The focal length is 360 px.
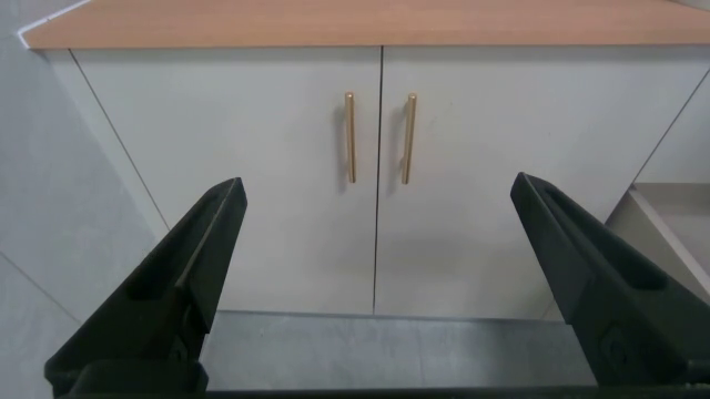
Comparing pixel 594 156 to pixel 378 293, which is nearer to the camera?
pixel 594 156

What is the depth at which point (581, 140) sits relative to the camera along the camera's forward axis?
1.621 ft

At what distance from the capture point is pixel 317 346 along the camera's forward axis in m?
0.923

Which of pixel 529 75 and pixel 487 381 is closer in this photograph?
pixel 529 75

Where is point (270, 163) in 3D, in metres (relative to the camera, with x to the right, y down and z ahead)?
(-0.124, -0.063, 0.554)

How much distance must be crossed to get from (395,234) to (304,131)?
260 mm

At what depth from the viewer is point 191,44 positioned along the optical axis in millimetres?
425

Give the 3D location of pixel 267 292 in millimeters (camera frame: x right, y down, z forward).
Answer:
(-186, 195, 809)

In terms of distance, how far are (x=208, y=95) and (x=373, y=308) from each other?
0.586 m

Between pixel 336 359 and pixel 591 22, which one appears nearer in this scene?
pixel 591 22

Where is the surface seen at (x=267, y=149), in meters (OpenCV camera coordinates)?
(-0.123, -0.083, 0.535)

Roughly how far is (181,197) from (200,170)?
3.20 inches

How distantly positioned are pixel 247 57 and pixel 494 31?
0.289 meters

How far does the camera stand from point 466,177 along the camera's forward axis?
553mm

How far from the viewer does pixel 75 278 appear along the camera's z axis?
1.705 feet

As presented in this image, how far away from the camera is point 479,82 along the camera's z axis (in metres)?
0.445

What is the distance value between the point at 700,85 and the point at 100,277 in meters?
0.874

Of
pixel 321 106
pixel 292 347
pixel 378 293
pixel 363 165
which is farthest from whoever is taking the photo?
pixel 292 347

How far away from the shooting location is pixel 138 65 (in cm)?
45.7

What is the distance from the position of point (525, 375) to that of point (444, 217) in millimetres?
526

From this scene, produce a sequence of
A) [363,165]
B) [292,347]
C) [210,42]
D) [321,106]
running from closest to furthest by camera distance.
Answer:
[210,42]
[321,106]
[363,165]
[292,347]

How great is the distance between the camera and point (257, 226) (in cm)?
65.6

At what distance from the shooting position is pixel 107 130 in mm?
530
